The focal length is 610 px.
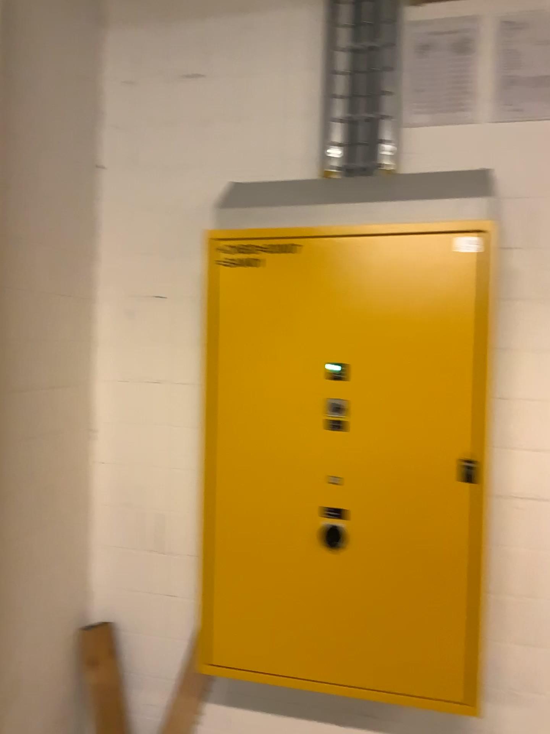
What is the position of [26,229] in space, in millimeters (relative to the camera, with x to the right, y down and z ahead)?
(-691, -361, 1698)

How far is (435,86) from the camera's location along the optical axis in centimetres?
189

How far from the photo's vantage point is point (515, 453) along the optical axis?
73.3 inches

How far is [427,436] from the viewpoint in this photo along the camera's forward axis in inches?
63.9

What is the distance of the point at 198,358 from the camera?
2.14m

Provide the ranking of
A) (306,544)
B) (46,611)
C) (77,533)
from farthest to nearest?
(77,533), (46,611), (306,544)

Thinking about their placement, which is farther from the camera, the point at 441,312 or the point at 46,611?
the point at 46,611

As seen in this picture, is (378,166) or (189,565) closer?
(378,166)

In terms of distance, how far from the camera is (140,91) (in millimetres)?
2180

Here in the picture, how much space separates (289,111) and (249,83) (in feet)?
0.59

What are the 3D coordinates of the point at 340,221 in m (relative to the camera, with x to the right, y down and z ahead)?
(0.19, -0.39, 1.71)

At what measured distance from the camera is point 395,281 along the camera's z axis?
1636mm

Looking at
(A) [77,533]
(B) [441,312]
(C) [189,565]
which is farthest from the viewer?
(C) [189,565]

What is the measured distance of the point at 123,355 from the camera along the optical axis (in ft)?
7.23

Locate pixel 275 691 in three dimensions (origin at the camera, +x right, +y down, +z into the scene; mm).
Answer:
(4, 1112, 2043)

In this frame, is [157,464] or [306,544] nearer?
[306,544]

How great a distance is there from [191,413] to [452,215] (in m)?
1.08

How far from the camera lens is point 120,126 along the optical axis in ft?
7.19

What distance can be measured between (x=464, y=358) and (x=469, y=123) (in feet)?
2.55

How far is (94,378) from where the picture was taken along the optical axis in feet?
6.91

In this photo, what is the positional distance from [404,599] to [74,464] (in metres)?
1.10

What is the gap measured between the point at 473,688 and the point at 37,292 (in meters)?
1.61

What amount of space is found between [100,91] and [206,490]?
141cm
